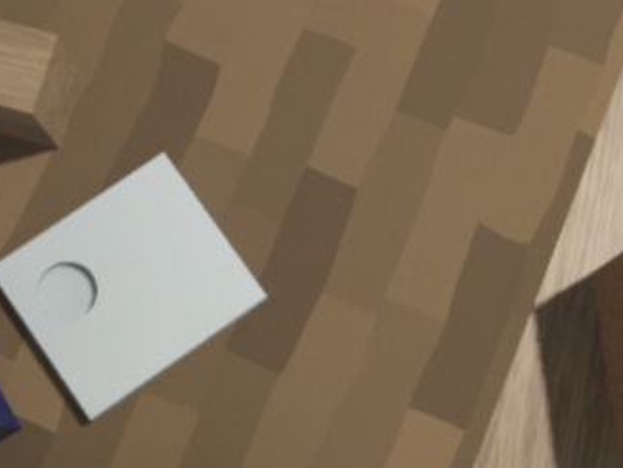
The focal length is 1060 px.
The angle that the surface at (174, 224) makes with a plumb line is 90°.
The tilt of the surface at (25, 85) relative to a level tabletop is 0°.
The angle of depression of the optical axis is 78°.
